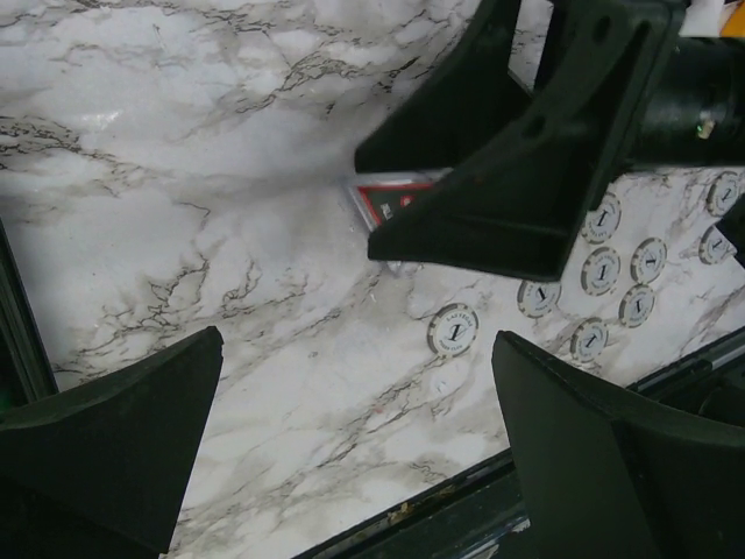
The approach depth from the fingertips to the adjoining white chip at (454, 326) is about 9.9 cm.
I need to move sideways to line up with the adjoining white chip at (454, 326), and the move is 6.1 cm to the right.
